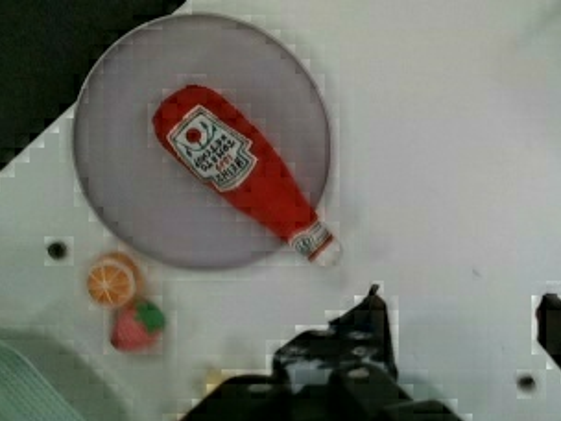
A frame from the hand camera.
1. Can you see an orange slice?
yep
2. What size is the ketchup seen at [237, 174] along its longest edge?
It comes to about 8.2 inches.
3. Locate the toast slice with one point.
This image doesn't seem to have a toast slice in it.
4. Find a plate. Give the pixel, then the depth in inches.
[122, 185], 20.5 inches
